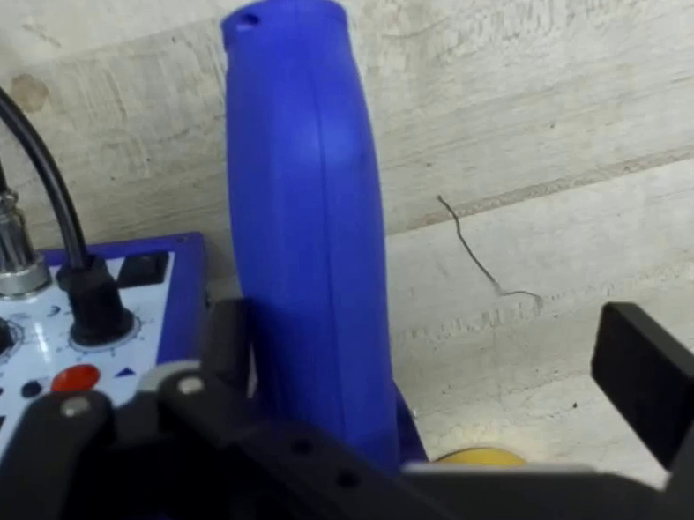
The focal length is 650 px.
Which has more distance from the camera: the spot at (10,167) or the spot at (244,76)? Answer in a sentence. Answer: Of the pair the spot at (244,76) and the spot at (10,167), the one farther out is the spot at (10,167).
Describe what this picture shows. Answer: A smooth blue handle-like object stands out against a pale, worn wooden surface, with a control panel with cables plugged in at the left and dark gripper parts along the bottom.
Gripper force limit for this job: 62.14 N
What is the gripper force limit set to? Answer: 62.14 N
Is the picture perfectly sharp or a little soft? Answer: A little soft
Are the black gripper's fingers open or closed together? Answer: The fingers are spread open.
